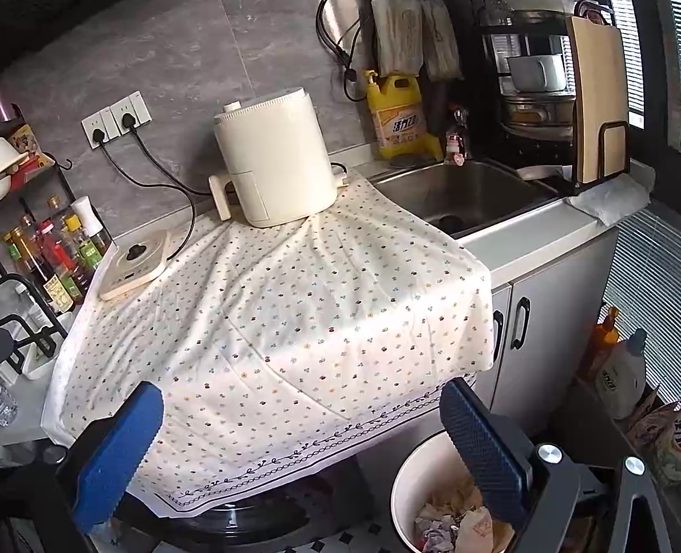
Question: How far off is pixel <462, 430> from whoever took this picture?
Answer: 9.8 centimeters

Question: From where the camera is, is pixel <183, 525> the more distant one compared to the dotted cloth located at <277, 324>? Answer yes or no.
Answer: yes

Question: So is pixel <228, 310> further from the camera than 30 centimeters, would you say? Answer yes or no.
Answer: yes

